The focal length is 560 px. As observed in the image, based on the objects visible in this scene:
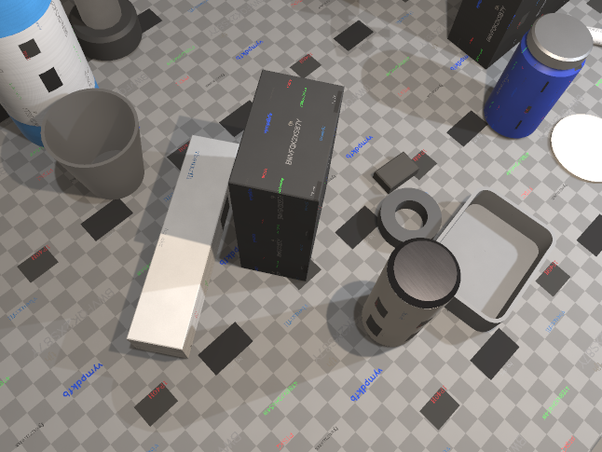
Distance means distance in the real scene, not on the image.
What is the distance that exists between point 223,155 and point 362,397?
25.4 cm

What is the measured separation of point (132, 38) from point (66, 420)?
1.274 ft

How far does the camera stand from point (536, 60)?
50.5 cm

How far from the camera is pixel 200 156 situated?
0.532 meters

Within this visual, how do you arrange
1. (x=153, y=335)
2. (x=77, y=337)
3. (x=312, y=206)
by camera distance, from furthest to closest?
(x=77, y=337) → (x=153, y=335) → (x=312, y=206)

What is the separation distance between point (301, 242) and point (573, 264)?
0.943 feet

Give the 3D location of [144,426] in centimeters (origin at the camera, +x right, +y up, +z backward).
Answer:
(-12.9, -16.6, -47.0)

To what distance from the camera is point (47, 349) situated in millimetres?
492

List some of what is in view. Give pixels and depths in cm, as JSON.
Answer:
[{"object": "cup", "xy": [96, 139], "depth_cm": 55.1}, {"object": "coaster", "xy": [589, 148], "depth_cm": 59.8}]

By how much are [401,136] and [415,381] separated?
0.255 m

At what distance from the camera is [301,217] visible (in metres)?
0.402

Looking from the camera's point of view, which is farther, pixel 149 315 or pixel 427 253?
pixel 149 315

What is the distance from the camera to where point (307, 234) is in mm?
426

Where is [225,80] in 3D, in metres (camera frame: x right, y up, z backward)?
(-0.083, 0.159, -0.617)

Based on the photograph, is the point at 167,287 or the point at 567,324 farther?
the point at 567,324

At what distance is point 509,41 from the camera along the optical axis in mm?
622

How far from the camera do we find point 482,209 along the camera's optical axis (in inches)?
22.17

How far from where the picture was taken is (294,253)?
1.531 ft
